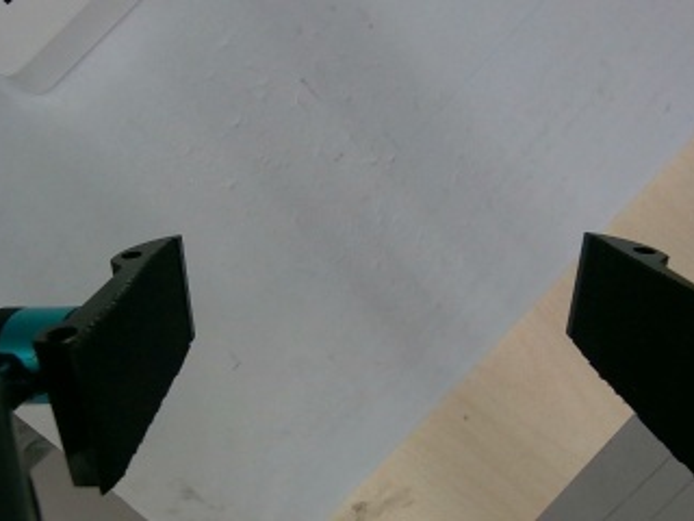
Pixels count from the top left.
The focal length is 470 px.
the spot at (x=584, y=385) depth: 312 millimeters.
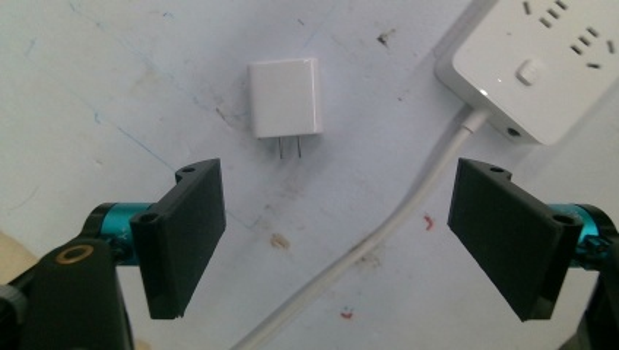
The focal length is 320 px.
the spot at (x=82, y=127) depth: 238 millimeters.
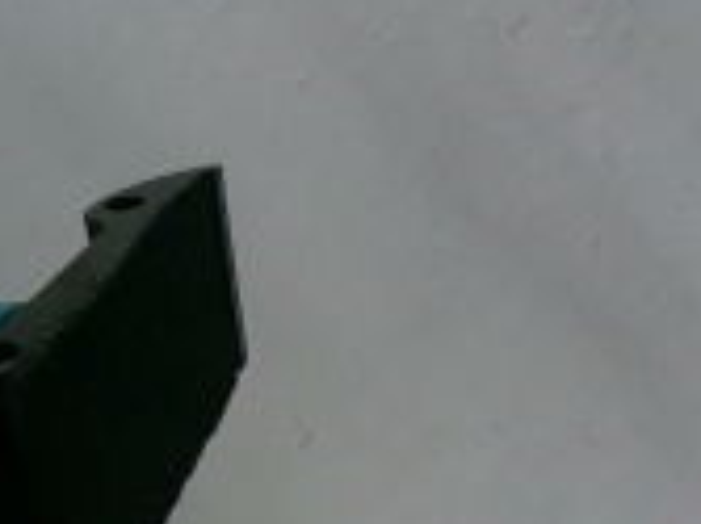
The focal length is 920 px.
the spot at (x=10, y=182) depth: 261 millimeters.
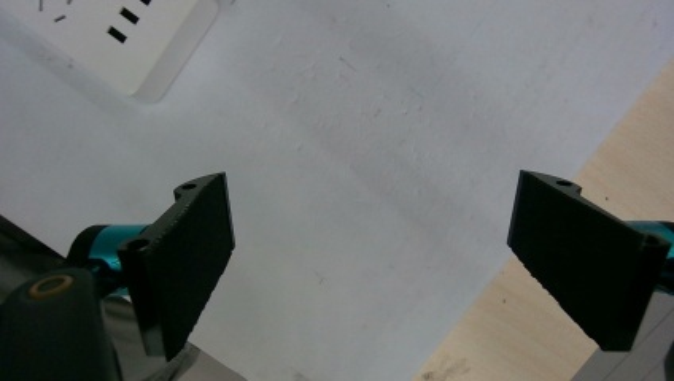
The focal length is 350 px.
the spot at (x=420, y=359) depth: 263 millimeters.
